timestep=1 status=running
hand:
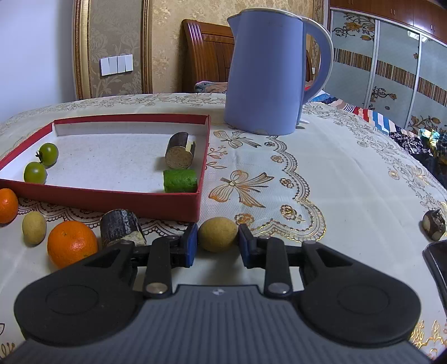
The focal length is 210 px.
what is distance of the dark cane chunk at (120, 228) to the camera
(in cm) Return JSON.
{"result_cm": 13.3}
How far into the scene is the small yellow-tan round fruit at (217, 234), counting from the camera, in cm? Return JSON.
{"result_cm": 12.9}
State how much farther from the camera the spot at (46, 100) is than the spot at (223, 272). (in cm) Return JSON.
{"result_cm": 56.9}
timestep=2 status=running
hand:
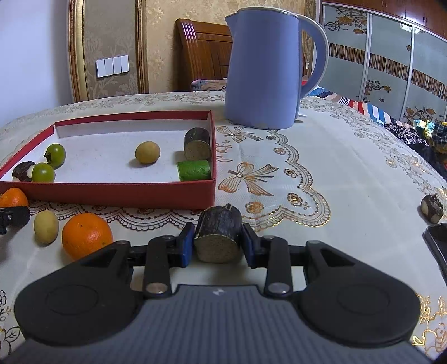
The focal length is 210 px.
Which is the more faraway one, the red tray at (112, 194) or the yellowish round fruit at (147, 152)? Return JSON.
{"result": "yellowish round fruit"}
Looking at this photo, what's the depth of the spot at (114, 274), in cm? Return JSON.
{"result_cm": 6.0}
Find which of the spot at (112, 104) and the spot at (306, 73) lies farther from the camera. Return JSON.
{"result": "spot at (306, 73)"}
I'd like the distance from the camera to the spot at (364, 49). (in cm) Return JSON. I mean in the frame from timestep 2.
{"result_cm": 218.0}
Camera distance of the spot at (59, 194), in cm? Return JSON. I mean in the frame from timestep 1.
{"result_cm": 16.3}
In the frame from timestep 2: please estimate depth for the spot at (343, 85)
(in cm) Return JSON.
{"result_cm": 272.8}
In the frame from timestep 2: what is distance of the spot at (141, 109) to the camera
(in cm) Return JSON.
{"result_cm": 45.4}
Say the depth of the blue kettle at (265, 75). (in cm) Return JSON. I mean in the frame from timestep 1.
{"result_cm": 31.6}
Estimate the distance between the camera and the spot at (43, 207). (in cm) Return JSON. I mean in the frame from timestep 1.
{"result_cm": 17.4}
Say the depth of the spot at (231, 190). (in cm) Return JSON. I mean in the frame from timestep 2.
{"result_cm": 22.0}
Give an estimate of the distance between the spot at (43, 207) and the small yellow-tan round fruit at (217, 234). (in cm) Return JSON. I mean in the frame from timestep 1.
{"result_cm": 20.3}
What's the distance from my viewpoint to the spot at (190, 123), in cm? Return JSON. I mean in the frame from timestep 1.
{"result_cm": 32.0}
